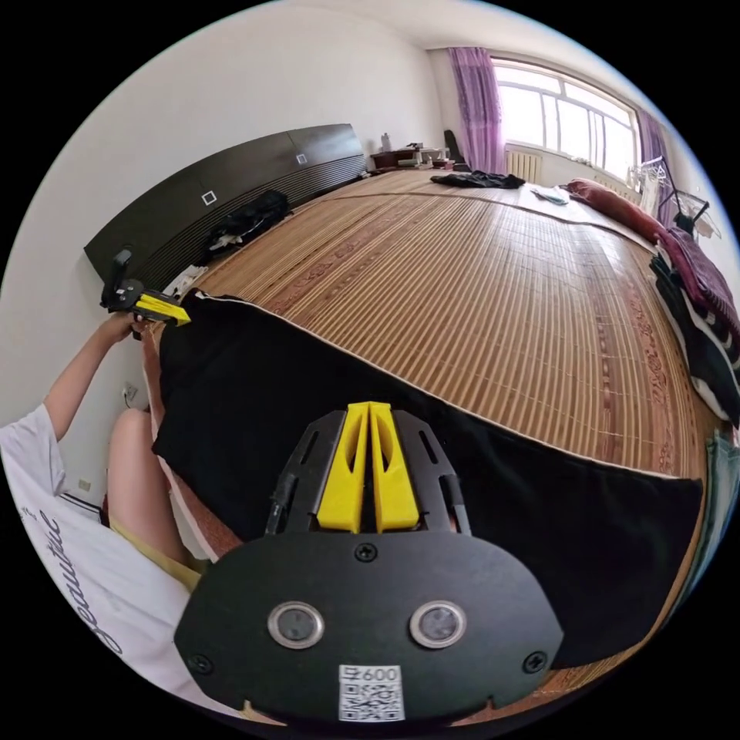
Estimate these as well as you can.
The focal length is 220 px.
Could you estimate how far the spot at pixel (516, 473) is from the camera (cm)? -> Roughly 20.1 cm
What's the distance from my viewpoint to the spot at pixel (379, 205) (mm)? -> Roughly 838 mm
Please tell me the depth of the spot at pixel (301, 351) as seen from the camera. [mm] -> Roughly 382 mm
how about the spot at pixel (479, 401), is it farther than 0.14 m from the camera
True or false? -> True
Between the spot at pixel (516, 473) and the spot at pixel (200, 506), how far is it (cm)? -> Roughly 45.5 cm
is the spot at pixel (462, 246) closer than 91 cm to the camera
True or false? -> True
